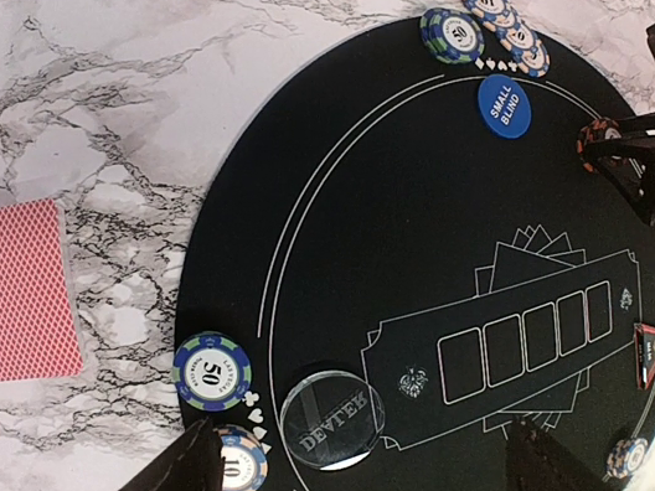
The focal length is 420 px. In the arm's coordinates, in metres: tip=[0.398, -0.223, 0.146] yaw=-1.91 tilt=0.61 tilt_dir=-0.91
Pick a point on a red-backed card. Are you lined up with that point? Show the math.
Red-backed card: at (13, 263)
Going straight down, the gripper lands at: (277, 343)
Error right in the image ≈ -0.142 m
Error up in the image ≈ 0.043 m
Image right, in the arm's axes = (cos(yaw), sin(yaw)) = (cos(-1.91), sin(-1.91)) = (-0.333, -0.943)
Image up, in the arm's axes = (-sin(yaw), cos(yaw)) = (0.943, -0.333)
Move = error right × image right + error up × image up = -0.142 × (-0.333, -0.943) + 0.043 × (0.943, -0.333) = (0.088, 0.120) m
Goal = tip + move = (0.398, -0.223) + (0.088, 0.120) = (0.486, -0.103) m
Length of the move = √(0.088² + 0.120²) = 0.149 m
Lined up (within 0.02 m)? 0.149 ≥ 0.02, so no
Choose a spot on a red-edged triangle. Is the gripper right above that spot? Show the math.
Red-edged triangle: at (653, 342)
Going straight down, the gripper lands at: (277, 343)
Error right in the image ≈ 0.341 m
Error up in the image ≈ -0.044 m
Image right, in the arm's axes = (cos(yaw), sin(yaw)) = (cos(-1.91), sin(-1.91)) = (-0.333, -0.943)
Image up, in the arm's axes = (-sin(yaw), cos(yaw)) = (0.943, -0.333)
Move = error right × image right + error up × image up = 0.341 × (-0.333, -0.943) + (-0.044) × (0.943, -0.333) = (-0.155, -0.307) m
Goal = tip + move = (0.398, -0.223) + (-0.155, -0.307) = (0.243, -0.530) m
Length of the move = √((-0.155)² + (-0.307)²) = 0.344 m
Lined up (within 0.02 m)? 0.344 ≥ 0.02, so no
